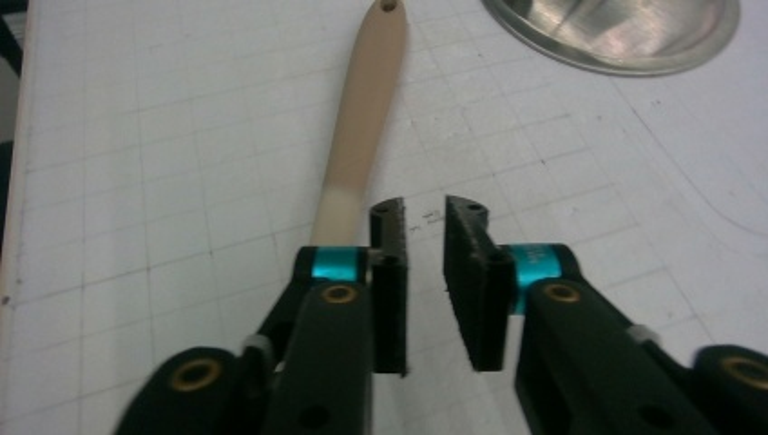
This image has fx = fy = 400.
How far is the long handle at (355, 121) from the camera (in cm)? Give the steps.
Real span ≈ 1.9 cm
Endpoints: (337, 117), (381, 128)
Apparent span = √((381 - 337)² + (128 - 117)²) = 45 px
Depth = focal length × real span / apparent span = 400 × 1.9 / 45 = 16.9 cm
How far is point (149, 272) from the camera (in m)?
0.15
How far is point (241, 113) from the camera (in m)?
0.18
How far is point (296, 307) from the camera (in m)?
0.08
